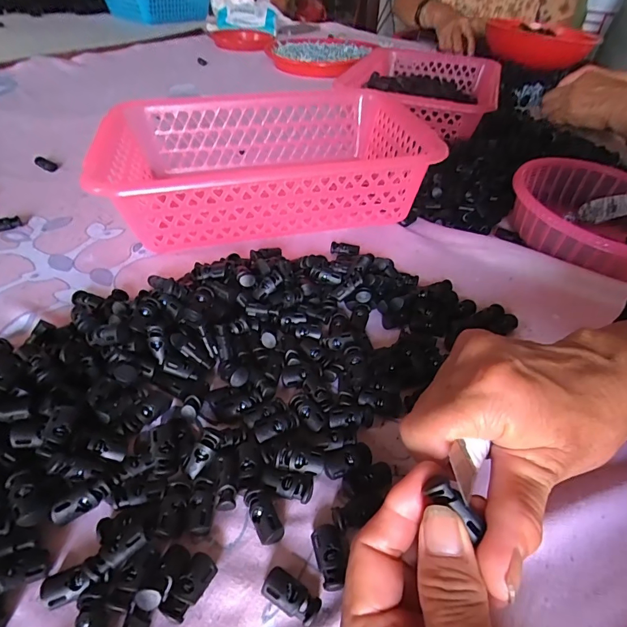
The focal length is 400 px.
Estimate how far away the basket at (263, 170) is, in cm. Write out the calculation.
Edges: (81, 179), (446, 156)
Real size ~ 37.8 cm
Size in pixels = sqrt((446 - 81)**2 + (179 - 156)**2) = 366 px
Depth = focal length * real size / size in pixels = 400 * 37.8 / 366 = 41.3 cm
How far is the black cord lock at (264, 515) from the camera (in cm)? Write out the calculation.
Edges: (253, 486), (273, 544)
Real size ~ 3.1 cm
Size in pixels = sqrt((273 - 253)**2 + (544 - 486)**2) = 61 px
Depth = focal length * real size / size in pixels = 400 * 3.1 / 61 = 20.3 cm
